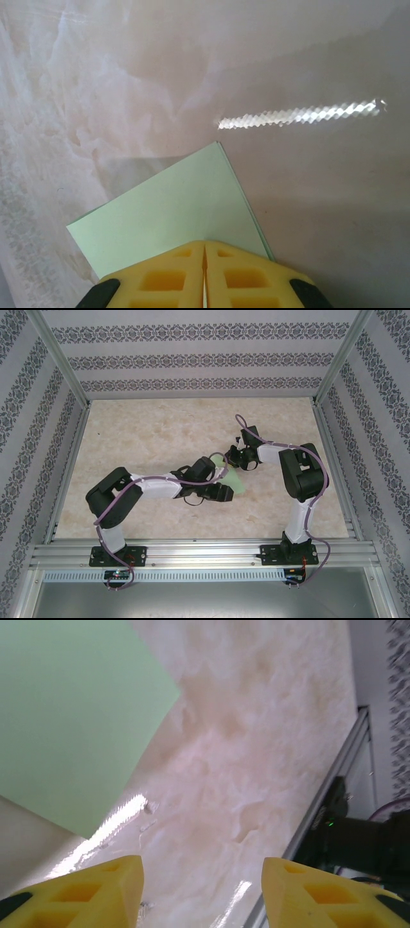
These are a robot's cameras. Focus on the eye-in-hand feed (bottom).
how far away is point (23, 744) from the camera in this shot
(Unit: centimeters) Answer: 9.5cm
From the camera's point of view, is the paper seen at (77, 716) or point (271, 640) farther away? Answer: Point (271, 640)
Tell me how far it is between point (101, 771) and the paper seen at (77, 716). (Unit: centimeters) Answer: 2.6cm
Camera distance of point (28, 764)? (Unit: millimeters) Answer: 96mm
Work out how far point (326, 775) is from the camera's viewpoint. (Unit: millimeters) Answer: 343mm
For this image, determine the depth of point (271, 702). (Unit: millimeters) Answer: 226mm
